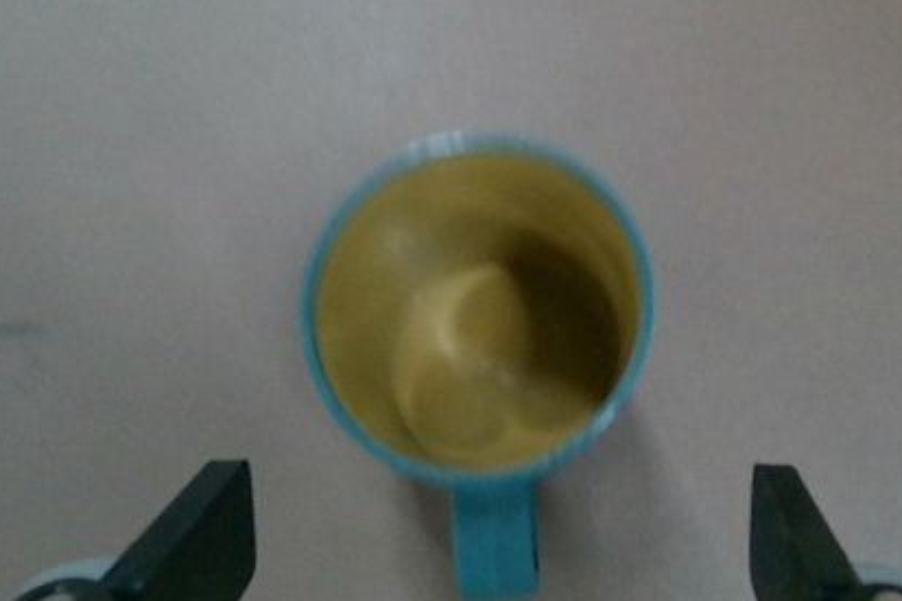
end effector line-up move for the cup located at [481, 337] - 1.5 cm left / 0.2 cm up
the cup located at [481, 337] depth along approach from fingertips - 12.4 cm
